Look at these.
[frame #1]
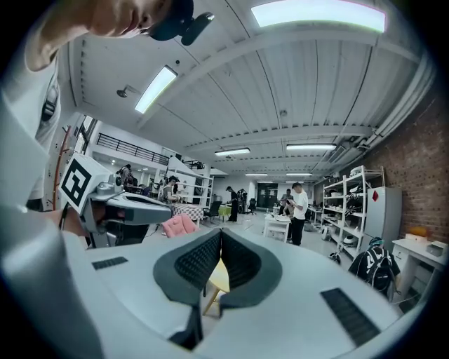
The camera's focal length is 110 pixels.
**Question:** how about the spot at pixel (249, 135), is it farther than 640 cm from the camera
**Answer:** no

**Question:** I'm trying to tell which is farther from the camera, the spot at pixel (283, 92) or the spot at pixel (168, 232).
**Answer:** spot at pixel (283, 92)

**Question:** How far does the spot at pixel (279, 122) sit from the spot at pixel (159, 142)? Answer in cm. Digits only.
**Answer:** 387

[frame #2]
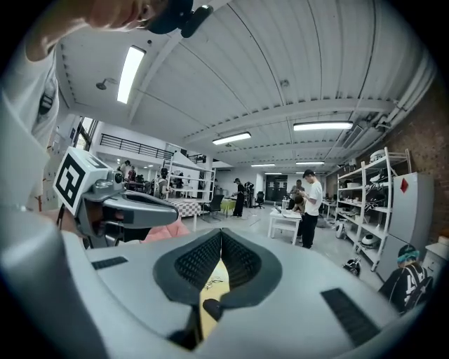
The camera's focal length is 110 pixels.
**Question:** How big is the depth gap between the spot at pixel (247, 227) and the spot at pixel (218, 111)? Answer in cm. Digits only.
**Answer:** 94

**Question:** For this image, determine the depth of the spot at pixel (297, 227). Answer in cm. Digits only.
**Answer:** 159

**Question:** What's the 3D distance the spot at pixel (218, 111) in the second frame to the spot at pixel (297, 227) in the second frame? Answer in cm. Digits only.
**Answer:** 288

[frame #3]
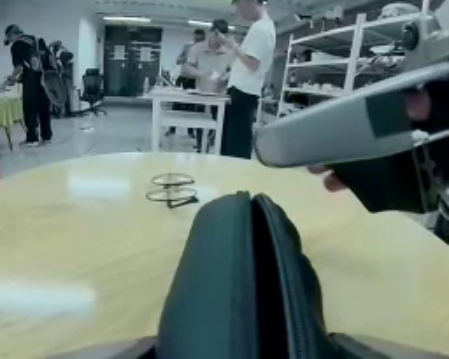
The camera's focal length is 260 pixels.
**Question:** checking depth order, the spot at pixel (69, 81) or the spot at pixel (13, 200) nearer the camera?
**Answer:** spot at pixel (13, 200)

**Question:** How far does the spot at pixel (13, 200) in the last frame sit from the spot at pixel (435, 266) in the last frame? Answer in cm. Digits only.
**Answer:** 48

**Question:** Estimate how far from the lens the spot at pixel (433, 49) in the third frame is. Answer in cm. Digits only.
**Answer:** 12

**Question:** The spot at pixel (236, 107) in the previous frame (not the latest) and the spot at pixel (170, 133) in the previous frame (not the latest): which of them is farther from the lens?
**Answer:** spot at pixel (170, 133) in the previous frame (not the latest)

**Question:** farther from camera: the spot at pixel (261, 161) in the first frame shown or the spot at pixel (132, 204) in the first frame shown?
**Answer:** spot at pixel (261, 161) in the first frame shown

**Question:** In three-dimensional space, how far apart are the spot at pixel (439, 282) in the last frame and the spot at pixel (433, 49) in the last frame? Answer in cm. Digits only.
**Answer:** 21

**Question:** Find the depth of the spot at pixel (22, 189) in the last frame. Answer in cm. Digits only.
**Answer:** 29

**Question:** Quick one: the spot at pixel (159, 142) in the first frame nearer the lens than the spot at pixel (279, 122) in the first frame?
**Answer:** no

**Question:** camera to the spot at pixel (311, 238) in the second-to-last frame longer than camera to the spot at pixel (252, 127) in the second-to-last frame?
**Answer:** no

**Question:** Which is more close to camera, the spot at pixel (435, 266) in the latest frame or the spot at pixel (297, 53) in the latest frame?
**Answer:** spot at pixel (435, 266) in the latest frame

